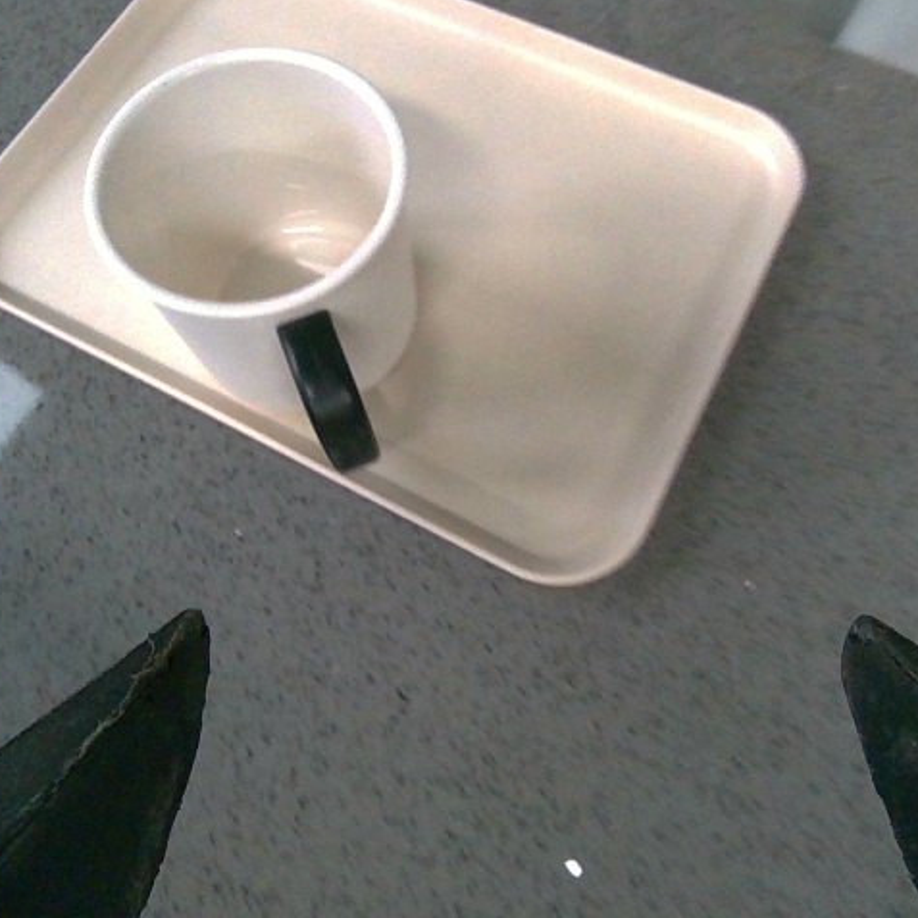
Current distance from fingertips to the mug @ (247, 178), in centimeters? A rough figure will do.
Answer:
22 cm
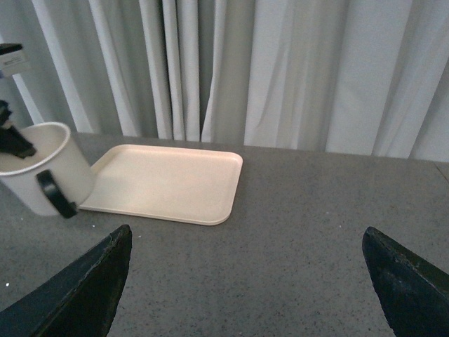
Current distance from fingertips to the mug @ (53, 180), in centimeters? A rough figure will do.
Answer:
33 cm
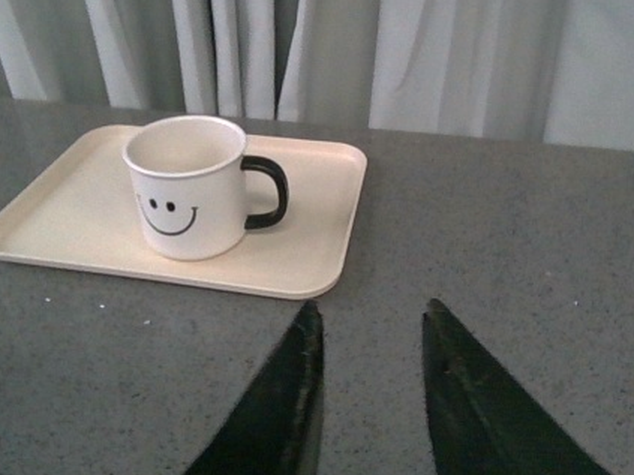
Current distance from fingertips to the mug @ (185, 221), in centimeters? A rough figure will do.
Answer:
37 cm
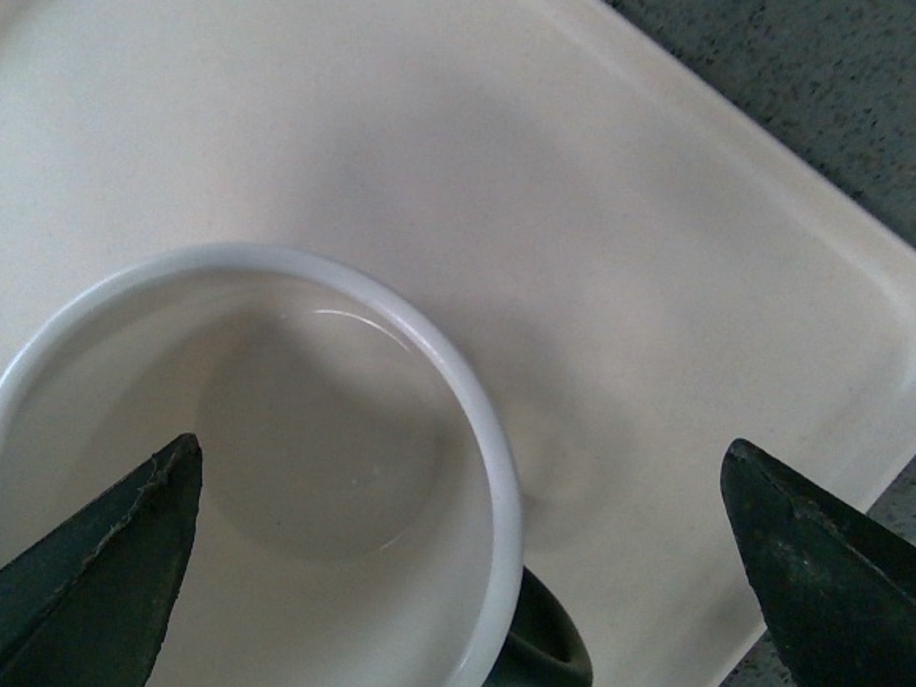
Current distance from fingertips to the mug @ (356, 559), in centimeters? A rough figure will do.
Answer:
10 cm
